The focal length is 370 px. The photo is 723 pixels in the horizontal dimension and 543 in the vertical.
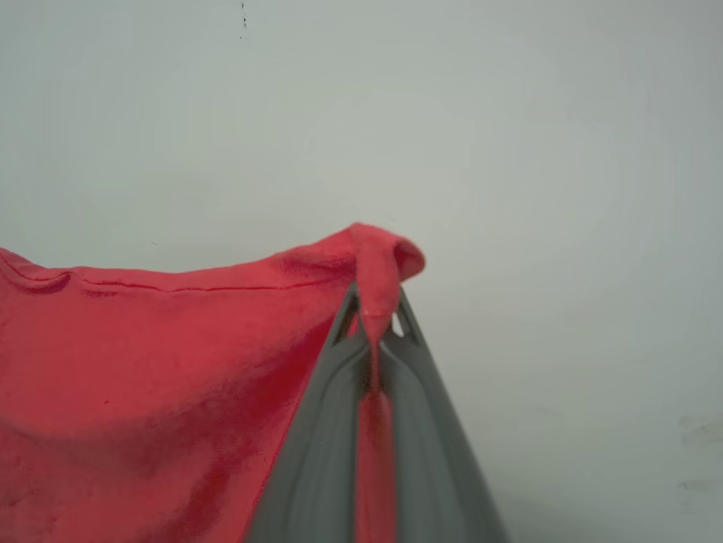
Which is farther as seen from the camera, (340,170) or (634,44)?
(340,170)

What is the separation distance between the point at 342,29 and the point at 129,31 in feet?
1.094

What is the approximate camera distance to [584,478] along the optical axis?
0.492 m

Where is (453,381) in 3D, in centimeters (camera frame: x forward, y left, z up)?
(51.7, -13.0, -15.6)

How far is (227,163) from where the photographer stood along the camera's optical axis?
0.533m

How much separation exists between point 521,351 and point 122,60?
0.704 metres

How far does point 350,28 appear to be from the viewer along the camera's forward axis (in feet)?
1.358

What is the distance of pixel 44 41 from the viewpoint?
1.891 feet

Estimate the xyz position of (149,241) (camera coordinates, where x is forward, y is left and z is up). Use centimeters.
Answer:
(64.5, 37.2, 5.2)

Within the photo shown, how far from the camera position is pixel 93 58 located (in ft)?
1.818

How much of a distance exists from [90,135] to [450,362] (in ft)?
2.254

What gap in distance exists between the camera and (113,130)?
589 millimetres

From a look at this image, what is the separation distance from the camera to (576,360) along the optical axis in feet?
1.454

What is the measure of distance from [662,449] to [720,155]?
354 mm

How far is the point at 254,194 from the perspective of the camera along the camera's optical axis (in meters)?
0.534

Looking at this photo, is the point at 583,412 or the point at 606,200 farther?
the point at 583,412

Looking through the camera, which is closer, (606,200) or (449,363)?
(606,200)
